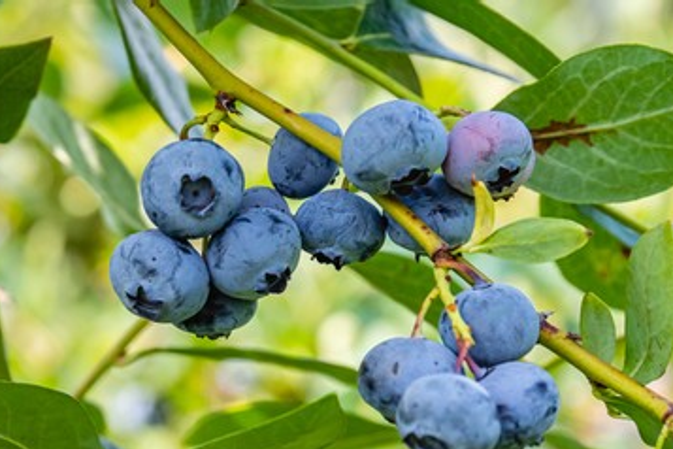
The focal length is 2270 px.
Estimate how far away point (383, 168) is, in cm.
30.3
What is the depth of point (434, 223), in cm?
31.3
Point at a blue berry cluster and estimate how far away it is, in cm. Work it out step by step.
Position in the image: (317, 221)
Endpoints: (110, 274), (528, 134)
Apparent size = sqrt((528 - 110)^2 + (274 - 134)^2) = 441 px
Physical size ≈ 6.1 cm
Distance = focal length * physical size / apparent size = 2270 * 6.1 / 441 = 31.4 cm
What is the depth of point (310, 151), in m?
0.322
